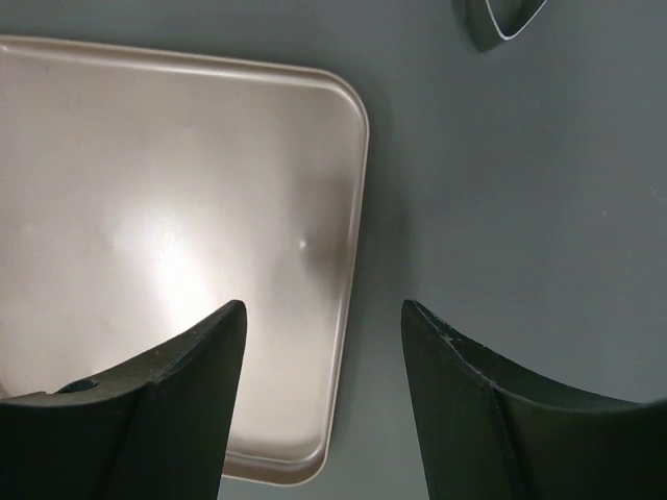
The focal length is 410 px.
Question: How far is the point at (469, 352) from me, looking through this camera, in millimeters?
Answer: Close to 96 millimeters.

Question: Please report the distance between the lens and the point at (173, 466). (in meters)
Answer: It's 0.078 meters away.

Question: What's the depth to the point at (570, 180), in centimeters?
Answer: That's 15.8 centimeters.

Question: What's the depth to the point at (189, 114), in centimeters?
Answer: 16.8 centimeters, roughly.

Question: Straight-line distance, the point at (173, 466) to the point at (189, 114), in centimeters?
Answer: Best guess: 13.7 centimeters.

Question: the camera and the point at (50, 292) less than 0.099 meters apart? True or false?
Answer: False

